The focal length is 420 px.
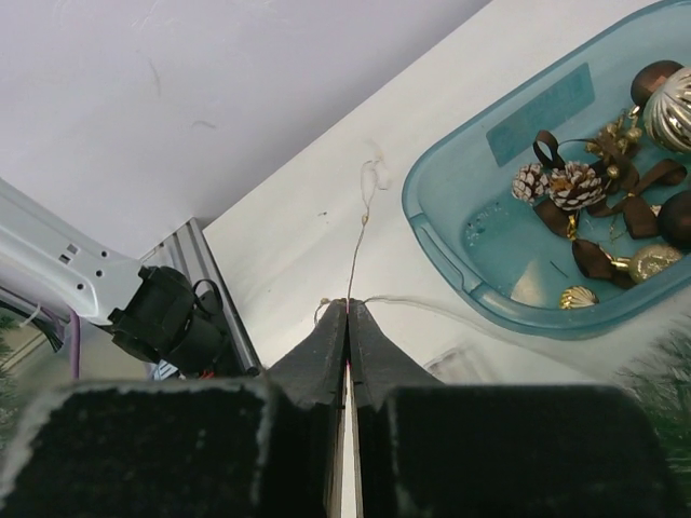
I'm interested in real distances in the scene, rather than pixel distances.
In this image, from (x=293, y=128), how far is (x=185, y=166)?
193 mm

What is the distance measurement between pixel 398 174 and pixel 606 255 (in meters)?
0.284

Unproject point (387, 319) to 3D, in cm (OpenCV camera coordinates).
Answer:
(3.8, 6.0, 43.7)

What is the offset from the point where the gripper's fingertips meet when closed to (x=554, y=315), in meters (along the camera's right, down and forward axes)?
(0.136, 0.019, 0.129)

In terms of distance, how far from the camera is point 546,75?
42.6 centimetres

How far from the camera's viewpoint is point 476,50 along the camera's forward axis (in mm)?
665

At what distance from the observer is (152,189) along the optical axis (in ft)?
2.262

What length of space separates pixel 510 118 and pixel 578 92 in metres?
0.080

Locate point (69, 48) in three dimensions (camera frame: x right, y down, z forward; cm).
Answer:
(-36.8, -28.0, 54.7)

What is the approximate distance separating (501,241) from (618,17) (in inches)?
15.40

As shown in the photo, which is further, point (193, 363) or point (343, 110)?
point (343, 110)

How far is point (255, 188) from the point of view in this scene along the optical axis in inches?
30.05

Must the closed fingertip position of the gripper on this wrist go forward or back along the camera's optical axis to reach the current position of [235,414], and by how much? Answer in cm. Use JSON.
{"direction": "back", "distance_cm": 11.7}

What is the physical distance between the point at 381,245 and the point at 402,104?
285mm

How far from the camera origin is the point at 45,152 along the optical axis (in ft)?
1.958

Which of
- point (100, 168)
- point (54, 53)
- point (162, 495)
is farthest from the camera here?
point (100, 168)

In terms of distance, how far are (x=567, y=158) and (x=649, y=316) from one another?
18.7 centimetres

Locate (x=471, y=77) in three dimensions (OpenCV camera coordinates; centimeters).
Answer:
(18.1, -27.6, 62.7)

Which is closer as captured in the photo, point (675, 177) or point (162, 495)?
point (162, 495)

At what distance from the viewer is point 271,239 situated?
2.009ft

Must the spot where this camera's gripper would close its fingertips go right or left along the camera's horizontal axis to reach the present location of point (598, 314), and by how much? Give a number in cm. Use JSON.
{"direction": "right", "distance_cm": 15.9}

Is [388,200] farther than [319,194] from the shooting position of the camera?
No

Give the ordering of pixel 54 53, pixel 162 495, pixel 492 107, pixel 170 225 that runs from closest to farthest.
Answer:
1. pixel 162 495
2. pixel 492 107
3. pixel 54 53
4. pixel 170 225

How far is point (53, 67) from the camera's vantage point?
55.0 cm

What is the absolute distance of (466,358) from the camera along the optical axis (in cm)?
37.3

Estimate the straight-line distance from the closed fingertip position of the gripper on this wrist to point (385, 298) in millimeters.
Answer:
309

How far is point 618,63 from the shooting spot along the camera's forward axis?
0.433 meters
